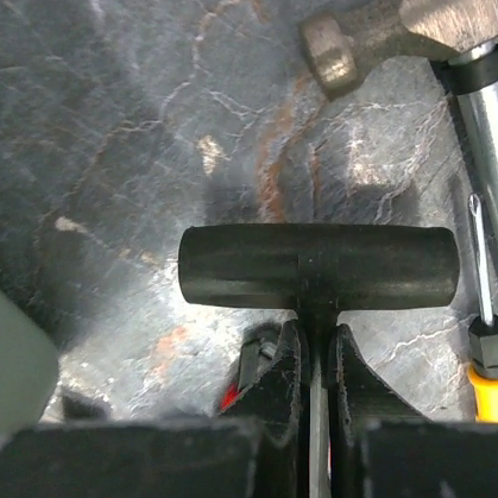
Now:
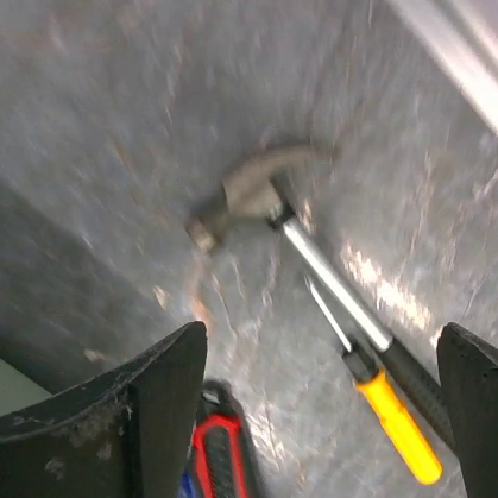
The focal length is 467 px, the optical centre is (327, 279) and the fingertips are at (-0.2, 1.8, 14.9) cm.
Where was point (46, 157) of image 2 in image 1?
out of view
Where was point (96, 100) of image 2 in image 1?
out of view
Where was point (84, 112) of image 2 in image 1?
out of view
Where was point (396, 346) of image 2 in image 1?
out of view
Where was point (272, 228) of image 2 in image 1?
[445, 81]
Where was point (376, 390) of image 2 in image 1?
out of view
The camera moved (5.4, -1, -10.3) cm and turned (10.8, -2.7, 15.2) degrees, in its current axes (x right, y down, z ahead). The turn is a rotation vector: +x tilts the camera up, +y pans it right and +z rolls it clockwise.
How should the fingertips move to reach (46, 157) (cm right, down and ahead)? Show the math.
Match in image 1: out of view, so can't triangulate
Depth by eye ≈ 21.7 cm
Right of the camera ≈ -13.2 cm
Down from the camera ≈ -5.8 cm
Offset = (right, down, depth) − fingertips = (-13.2, -5.8, 21.7) − (-0.2, 1.8, 14.9) = (-13.0, -7.6, 6.8) cm
Between the fingers? no
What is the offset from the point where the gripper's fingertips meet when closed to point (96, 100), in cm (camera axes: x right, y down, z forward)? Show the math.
Match in image 1: out of view, so can't triangulate
Depth by eye ≈ 21.4 cm
Right of the camera ≈ -10.7 cm
Down from the camera ≈ -8.3 cm
Offset = (right, down, depth) − fingertips = (-10.7, -8.3, 21.4) − (-0.2, 1.8, 14.9) = (-10.5, -10.1, 6.5) cm
Between the fingers? no
